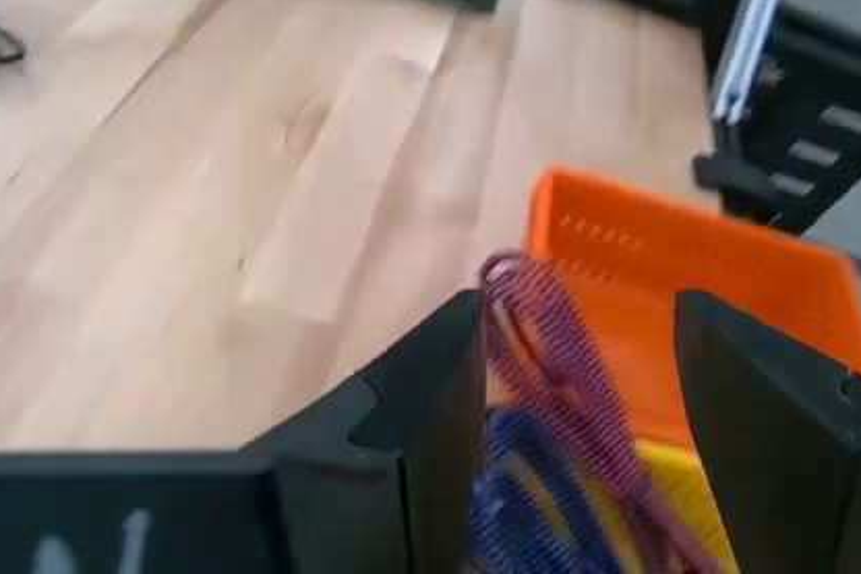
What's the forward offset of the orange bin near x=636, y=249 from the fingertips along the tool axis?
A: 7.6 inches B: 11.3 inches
A

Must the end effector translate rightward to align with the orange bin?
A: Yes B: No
A

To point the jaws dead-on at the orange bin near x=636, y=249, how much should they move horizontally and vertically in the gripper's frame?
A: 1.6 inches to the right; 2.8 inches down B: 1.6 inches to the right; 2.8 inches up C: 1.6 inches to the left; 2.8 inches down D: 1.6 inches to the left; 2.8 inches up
A

